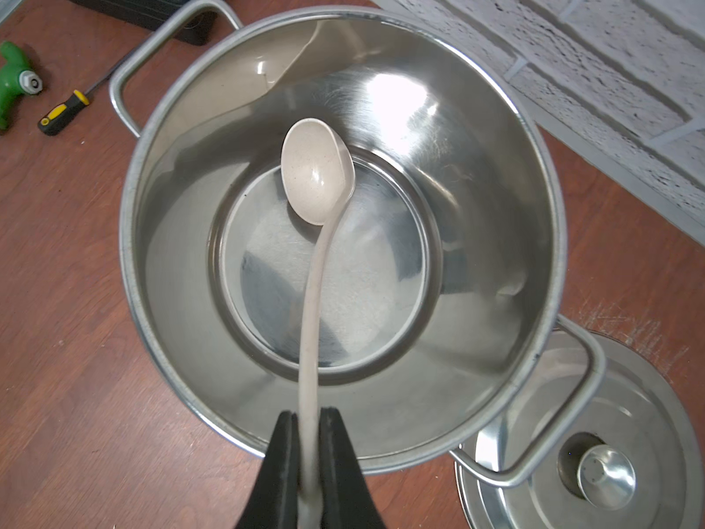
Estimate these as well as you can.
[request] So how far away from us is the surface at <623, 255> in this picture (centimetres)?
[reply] 40.0 cm
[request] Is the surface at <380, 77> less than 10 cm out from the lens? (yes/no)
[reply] No
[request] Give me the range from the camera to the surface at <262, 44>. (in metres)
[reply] 0.191 m
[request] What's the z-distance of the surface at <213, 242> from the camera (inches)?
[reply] 12.2 in
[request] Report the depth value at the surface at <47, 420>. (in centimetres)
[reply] 27.2 cm
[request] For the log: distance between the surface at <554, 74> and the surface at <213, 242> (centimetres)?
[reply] 43.0 cm
